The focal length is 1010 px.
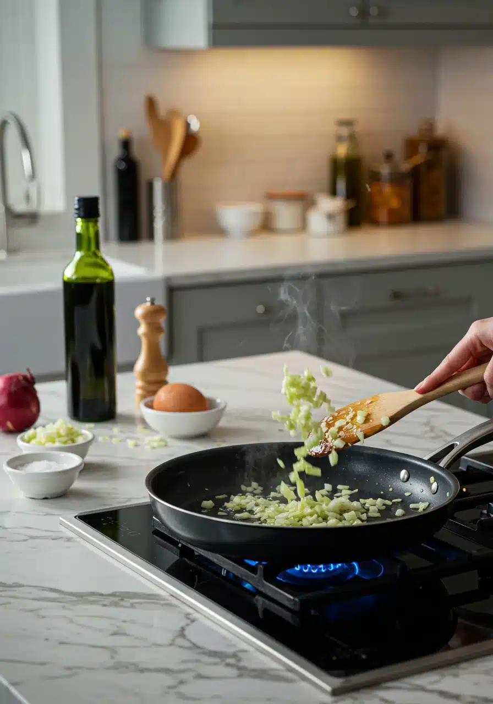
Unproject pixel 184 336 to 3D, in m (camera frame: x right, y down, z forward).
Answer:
(-0.18, -0.04, 2.88)

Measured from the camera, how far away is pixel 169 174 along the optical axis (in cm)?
338

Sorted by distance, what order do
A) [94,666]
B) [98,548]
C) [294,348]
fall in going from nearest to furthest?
[94,666] < [98,548] < [294,348]

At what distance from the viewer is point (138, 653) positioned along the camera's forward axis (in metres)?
0.89

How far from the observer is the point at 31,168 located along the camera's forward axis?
3.07m

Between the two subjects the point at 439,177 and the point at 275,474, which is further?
the point at 439,177

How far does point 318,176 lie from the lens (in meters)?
3.82

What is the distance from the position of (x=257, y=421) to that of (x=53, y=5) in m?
2.13

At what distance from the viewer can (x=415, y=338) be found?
320 cm

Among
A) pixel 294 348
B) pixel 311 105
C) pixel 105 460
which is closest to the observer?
pixel 105 460

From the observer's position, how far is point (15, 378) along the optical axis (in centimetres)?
160

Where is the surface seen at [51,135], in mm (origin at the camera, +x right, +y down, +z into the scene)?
(-662, -735, 3420)

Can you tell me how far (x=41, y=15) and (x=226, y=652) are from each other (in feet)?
9.47

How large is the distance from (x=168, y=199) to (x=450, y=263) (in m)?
0.96

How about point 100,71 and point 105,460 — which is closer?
point 105,460

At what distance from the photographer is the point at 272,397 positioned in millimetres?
1808

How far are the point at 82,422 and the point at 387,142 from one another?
2.59 meters

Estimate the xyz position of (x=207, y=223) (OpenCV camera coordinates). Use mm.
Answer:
(-141, -467, 3656)

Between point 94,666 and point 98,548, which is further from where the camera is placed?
point 98,548

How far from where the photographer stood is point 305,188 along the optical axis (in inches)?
150

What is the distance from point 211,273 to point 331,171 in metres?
1.11

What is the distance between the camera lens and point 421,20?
10.9ft

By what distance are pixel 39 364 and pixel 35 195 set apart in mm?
829
